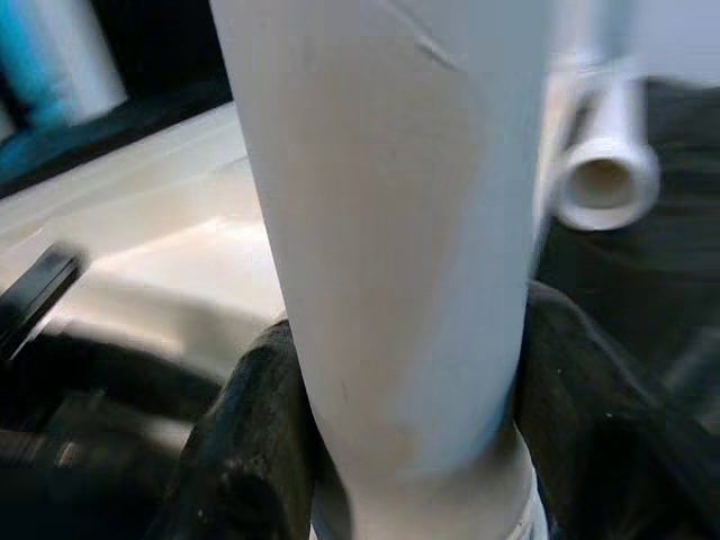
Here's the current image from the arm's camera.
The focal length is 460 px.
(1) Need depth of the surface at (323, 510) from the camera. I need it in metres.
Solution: 0.075
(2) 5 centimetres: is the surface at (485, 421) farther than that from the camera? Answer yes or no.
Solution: Yes
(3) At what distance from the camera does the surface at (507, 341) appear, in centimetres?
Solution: 6.3
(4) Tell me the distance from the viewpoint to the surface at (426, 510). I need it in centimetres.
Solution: 7.1
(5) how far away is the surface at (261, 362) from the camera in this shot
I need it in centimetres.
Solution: 6.8
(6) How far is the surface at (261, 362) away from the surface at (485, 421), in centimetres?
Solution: 3.4
